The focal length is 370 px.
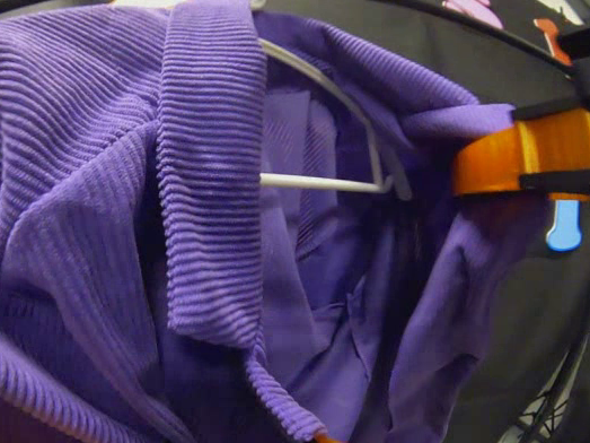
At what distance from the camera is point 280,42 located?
0.675ft

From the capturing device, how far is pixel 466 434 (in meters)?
0.671

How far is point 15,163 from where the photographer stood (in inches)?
2.84

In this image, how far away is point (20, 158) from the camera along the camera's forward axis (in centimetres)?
7.3

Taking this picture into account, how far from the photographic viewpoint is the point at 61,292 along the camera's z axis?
7.3 centimetres

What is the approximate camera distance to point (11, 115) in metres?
0.071

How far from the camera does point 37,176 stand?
7.7cm

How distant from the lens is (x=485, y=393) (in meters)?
0.660
